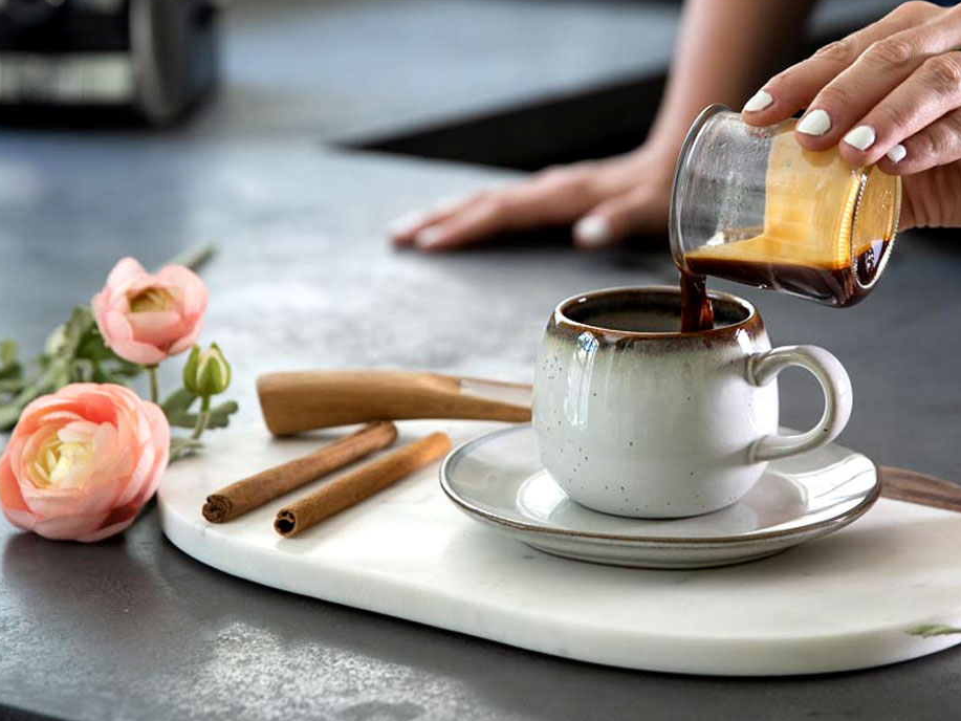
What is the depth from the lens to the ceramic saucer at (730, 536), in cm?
80.5
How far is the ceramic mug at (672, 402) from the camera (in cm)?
78.6
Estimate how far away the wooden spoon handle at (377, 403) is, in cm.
97.4
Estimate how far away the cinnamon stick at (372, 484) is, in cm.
87.7
